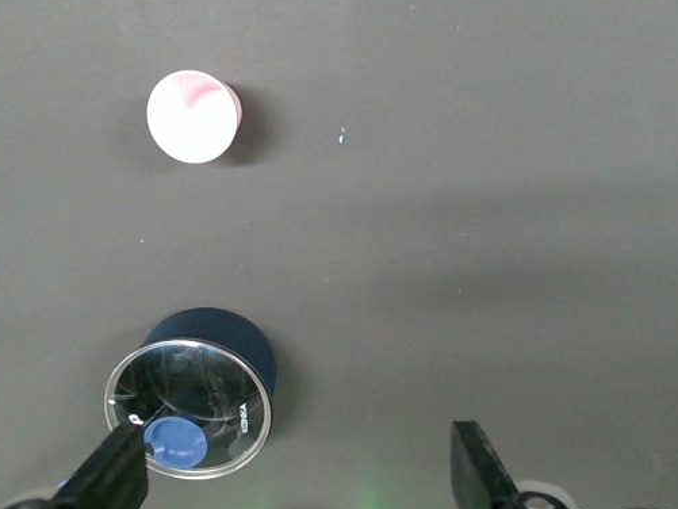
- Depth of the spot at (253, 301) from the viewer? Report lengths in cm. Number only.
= 58.4
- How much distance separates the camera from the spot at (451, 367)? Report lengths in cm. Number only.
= 61.3
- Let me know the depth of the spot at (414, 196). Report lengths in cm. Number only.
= 54.4
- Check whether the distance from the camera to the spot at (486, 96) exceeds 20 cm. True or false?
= true
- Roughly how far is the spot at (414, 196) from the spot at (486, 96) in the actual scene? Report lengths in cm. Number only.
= 11.9
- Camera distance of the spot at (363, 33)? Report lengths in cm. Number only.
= 49.0
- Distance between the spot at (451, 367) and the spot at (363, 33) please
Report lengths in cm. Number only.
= 37.6
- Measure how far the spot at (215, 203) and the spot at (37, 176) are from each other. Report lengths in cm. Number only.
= 18.6
